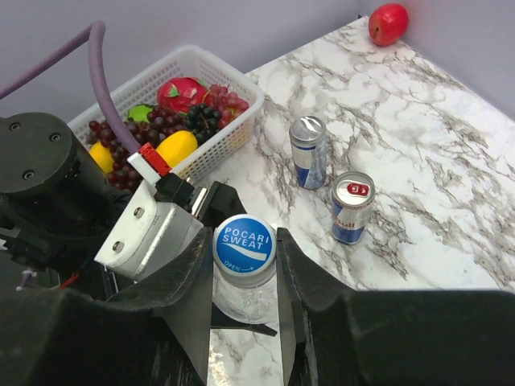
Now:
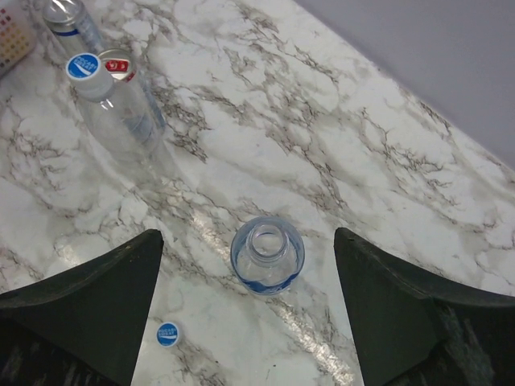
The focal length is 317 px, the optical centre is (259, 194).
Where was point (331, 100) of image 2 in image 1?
out of view
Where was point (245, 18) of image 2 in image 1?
[448, 128]
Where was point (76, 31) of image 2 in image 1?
[314, 148]
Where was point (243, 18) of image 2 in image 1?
[447, 128]
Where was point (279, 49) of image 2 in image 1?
[489, 166]
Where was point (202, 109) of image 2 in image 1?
[402, 220]
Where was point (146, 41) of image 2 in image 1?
[347, 142]
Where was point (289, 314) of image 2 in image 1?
out of view
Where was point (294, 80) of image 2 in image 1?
[507, 203]
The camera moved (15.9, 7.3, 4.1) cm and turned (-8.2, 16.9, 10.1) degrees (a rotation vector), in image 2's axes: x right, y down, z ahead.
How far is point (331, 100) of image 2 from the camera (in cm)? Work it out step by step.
Same point in image 1: out of view, so can't triangulate
Depth ≈ 50.3 cm
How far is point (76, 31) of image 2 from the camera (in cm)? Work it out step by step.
Same point in image 1: (314, 148)
Lens distortion: small
With the camera's turn undone = (314, 148) rotated by (8.2, -16.9, -10.1) degrees = (207, 100)
Shift in x = 207 - 76 = 131 px
Pixels from centre = 207 - 259 = -52 px
Depth = (focal length × move right - pixels from centre × move ahead) / shift = (317 × 15.9 - (-52) × 4.1) / 131 = (5040.3 - (-213.2)) / 131 = 5253.5 / 131 = 40.1 cm
